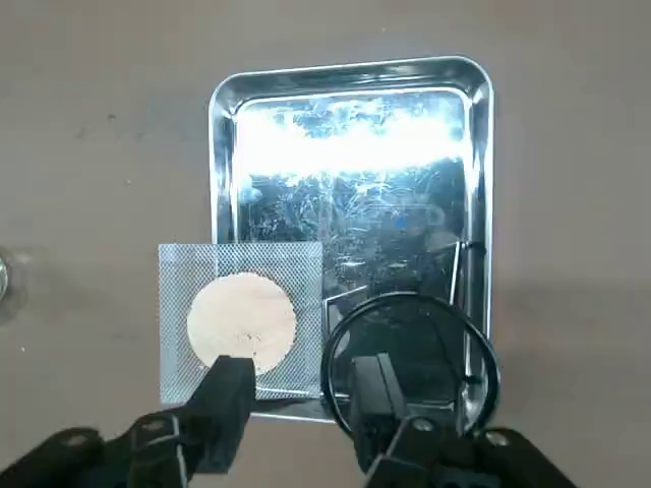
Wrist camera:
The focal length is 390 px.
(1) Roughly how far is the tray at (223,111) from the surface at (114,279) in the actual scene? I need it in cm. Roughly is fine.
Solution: About 18 centimeters
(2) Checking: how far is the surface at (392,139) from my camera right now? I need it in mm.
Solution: About 291 millimeters
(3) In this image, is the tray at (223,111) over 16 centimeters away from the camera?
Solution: Yep
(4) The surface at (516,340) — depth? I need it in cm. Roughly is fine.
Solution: About 29 centimeters
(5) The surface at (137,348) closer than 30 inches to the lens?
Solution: Yep
